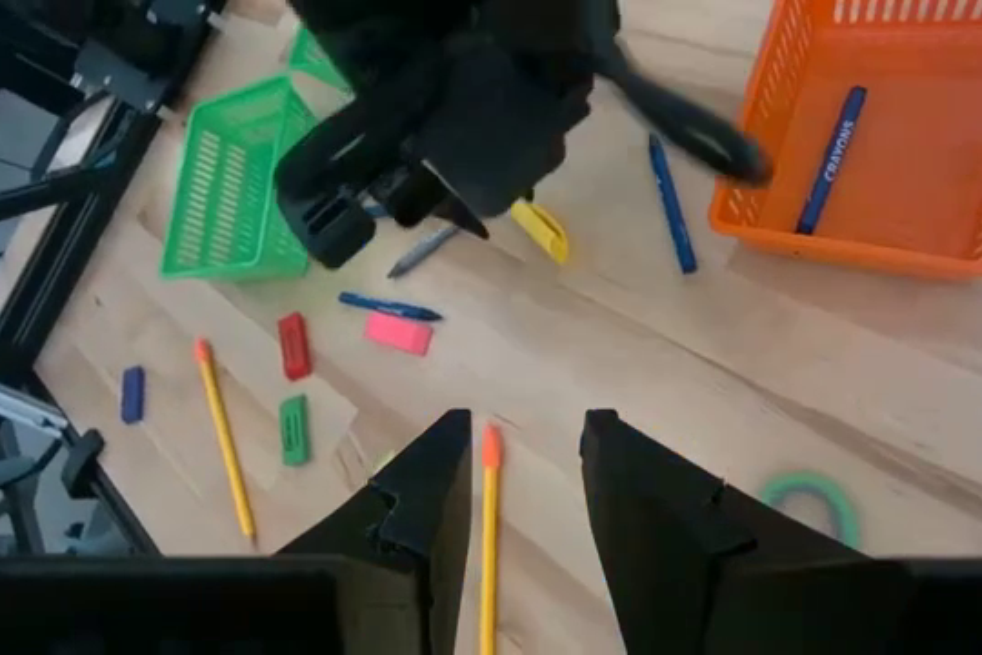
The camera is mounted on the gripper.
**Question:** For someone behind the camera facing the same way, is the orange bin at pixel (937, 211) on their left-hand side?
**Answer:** no

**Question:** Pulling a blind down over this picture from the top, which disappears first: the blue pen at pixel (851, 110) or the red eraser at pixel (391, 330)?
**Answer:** the blue pen

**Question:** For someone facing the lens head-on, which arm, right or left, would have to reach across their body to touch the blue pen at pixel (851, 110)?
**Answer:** right

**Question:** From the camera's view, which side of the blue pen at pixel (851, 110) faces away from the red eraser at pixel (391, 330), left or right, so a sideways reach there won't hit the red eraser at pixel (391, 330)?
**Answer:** right

